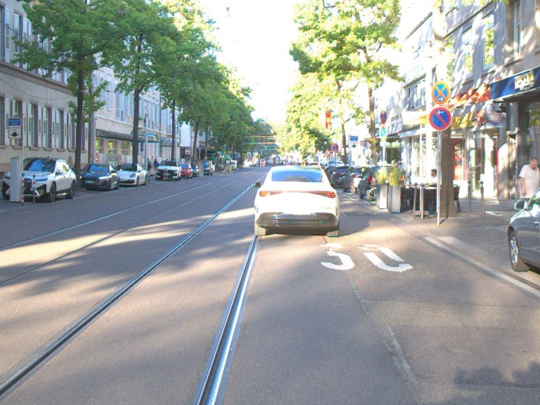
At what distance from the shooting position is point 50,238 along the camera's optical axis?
1712 centimetres

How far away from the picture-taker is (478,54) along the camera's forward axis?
113ft

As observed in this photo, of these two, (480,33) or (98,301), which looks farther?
(480,33)

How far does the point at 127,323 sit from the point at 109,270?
3932 millimetres

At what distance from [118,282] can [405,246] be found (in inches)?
253

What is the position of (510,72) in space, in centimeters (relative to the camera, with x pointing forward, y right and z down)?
(2990, 906, -467)

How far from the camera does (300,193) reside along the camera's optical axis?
1606 centimetres

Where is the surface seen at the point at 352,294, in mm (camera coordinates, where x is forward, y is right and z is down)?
(9419, 968, 1021)

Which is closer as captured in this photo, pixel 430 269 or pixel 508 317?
pixel 508 317

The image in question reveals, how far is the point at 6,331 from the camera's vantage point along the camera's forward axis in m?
7.61

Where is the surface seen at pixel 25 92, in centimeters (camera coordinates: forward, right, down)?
(4524, -1381, -591)

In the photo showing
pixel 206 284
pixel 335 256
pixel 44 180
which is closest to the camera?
pixel 206 284

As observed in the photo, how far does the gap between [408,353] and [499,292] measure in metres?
3.47

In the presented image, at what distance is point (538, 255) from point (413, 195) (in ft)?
47.7

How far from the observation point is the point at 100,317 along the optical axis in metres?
8.22

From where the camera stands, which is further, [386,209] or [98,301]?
[386,209]

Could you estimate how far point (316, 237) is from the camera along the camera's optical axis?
16.4 metres

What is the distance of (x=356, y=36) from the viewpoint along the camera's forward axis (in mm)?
39097

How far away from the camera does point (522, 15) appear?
92.2 ft

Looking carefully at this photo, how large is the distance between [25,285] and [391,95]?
53061 mm

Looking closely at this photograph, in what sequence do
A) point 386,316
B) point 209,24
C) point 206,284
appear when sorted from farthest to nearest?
point 209,24
point 206,284
point 386,316

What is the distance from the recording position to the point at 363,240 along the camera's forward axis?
53.1 ft

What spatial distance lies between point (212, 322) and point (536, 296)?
13.2 ft
